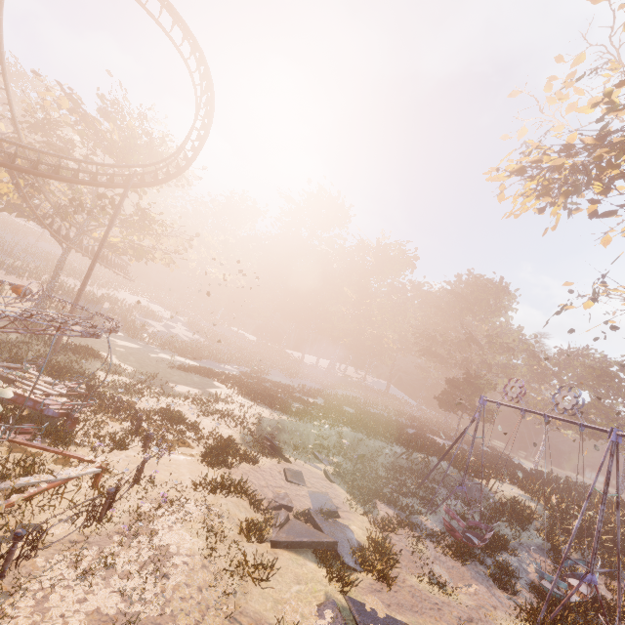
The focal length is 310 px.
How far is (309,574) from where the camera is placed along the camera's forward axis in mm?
8078

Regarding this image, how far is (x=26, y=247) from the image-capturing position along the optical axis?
160 feet

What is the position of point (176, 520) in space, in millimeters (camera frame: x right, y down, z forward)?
(-3459, 5268, 7934)

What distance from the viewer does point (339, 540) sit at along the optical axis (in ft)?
32.3

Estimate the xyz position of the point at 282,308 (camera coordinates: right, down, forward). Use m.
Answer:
(-6.20, -0.91, 65.06)

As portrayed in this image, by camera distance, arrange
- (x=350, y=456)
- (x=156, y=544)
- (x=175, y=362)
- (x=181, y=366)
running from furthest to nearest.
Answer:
(x=175, y=362) → (x=181, y=366) → (x=350, y=456) → (x=156, y=544)

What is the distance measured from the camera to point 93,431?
11.2m

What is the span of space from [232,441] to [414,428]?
94.3 feet

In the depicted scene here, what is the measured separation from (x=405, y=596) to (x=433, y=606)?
0.76 meters

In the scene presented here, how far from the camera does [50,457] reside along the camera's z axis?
8.84 meters

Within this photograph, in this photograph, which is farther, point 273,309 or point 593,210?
point 273,309

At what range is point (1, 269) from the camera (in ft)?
107

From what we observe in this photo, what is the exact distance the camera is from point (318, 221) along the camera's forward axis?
2854 inches

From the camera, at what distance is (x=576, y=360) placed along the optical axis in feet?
161

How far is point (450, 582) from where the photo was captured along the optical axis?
10.5m

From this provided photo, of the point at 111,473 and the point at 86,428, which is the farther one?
the point at 86,428

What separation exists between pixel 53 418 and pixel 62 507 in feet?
18.4

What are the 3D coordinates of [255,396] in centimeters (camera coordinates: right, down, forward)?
(-424, 628, 2322)

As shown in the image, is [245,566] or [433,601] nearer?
[245,566]

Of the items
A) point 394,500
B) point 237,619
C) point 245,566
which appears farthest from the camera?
point 394,500

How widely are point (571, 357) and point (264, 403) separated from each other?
50.6 m

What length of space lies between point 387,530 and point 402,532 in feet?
3.19

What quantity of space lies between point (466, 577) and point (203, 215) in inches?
2544
